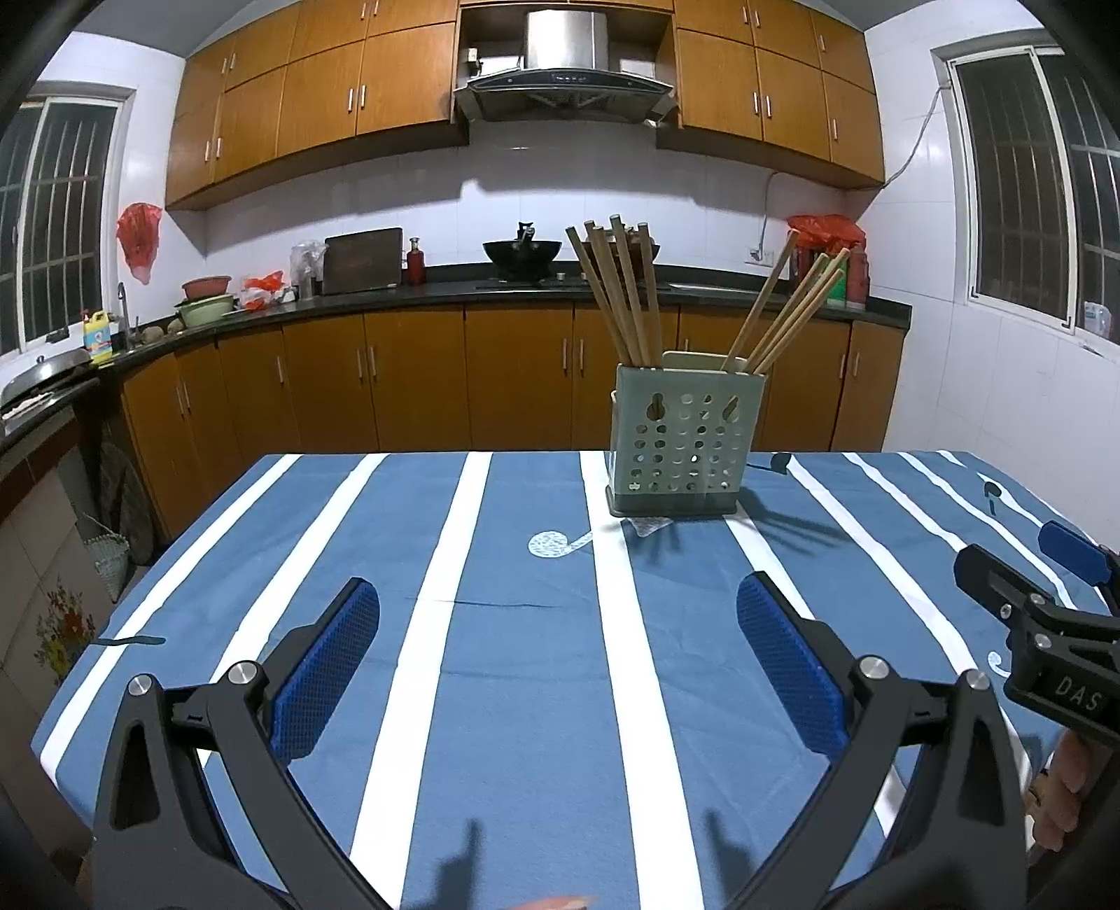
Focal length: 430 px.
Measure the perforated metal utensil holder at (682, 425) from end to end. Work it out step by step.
Physical span ≈ 15.7 cm
Edge pixels: (681, 515), (691, 352)
Apparent span = √((691 − 681)² + (515 − 352)²) = 163 px
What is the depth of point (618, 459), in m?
0.38
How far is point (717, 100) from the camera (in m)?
1.24
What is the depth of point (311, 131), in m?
1.22
